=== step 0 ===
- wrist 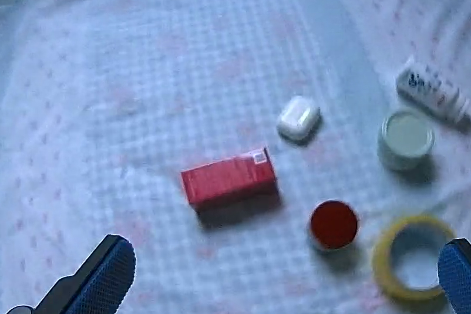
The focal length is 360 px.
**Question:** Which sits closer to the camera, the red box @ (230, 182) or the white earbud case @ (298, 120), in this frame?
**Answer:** the red box

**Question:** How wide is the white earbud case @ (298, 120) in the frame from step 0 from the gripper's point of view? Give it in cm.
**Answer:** 5.0 centimeters

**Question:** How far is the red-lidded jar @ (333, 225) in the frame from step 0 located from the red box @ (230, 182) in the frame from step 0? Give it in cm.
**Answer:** 12.1 centimeters

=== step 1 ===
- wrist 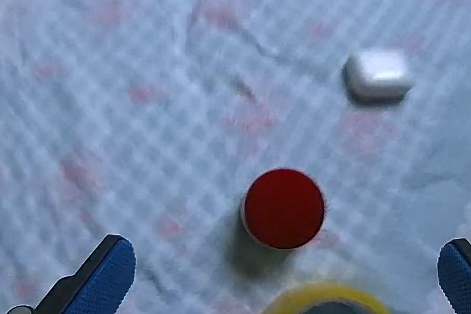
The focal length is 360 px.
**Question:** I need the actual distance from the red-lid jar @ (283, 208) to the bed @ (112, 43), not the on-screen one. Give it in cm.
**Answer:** 19.9 centimeters

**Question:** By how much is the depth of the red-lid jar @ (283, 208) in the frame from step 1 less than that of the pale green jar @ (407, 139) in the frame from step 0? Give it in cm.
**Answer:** 19.5 centimeters

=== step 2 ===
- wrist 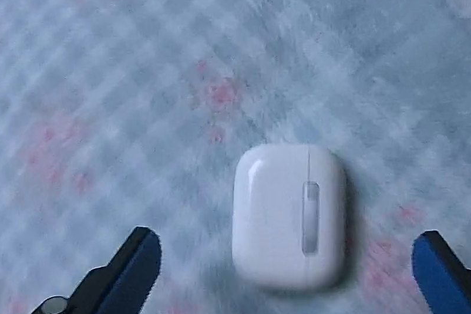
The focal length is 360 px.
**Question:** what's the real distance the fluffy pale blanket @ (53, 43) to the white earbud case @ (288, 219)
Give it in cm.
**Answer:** 14.4 centimeters

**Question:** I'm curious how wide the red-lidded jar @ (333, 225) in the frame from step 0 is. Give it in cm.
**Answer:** 5.4 centimeters

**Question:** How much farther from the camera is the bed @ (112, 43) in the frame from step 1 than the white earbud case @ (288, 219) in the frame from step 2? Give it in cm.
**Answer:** 15.0 centimeters

